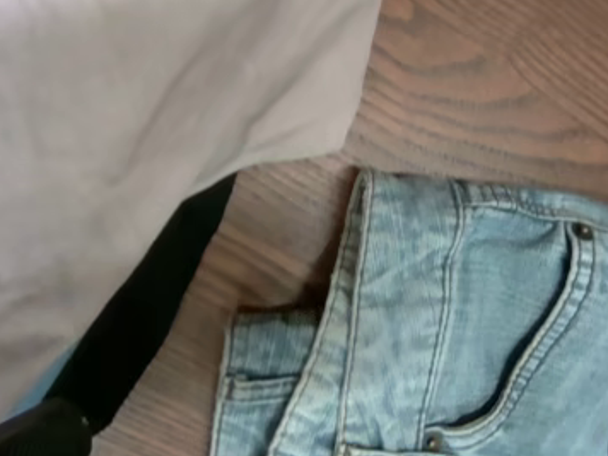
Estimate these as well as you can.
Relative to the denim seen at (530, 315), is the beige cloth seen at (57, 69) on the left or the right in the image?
left
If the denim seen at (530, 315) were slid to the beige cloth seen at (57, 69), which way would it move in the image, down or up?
up
